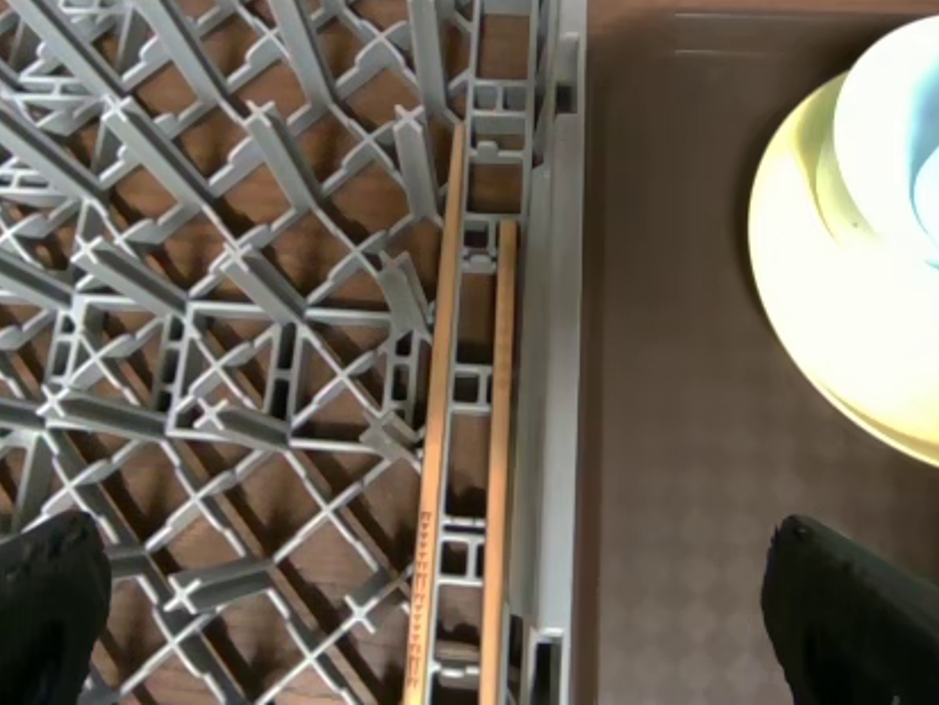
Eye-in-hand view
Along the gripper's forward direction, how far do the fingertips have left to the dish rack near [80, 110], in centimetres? 29.2
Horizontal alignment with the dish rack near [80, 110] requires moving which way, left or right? left
